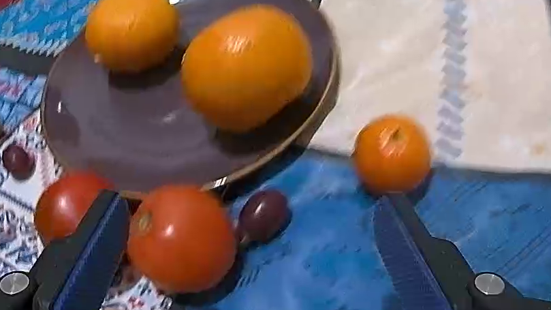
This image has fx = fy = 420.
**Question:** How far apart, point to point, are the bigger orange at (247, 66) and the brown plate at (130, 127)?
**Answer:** 0.098 meters

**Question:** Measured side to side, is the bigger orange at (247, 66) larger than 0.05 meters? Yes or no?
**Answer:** yes

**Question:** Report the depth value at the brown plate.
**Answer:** 0.252 meters

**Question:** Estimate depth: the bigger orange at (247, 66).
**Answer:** 0.194 meters

